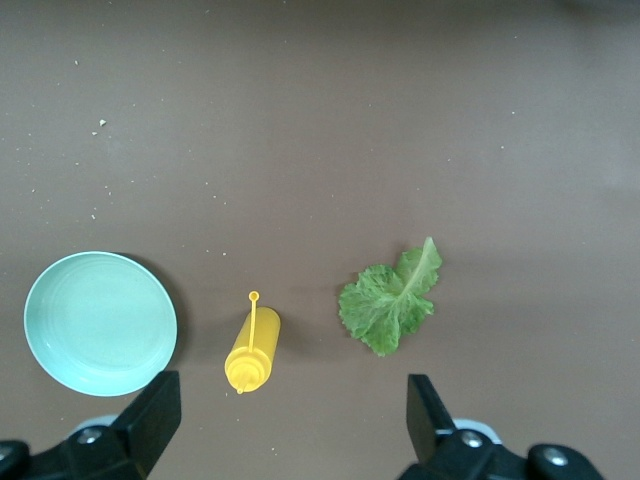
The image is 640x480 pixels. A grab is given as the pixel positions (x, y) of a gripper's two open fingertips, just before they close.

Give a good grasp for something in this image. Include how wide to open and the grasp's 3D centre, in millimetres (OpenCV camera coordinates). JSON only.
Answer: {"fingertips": [[223, 367], [275, 350]], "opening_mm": 58, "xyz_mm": [-77, 124, 408]}

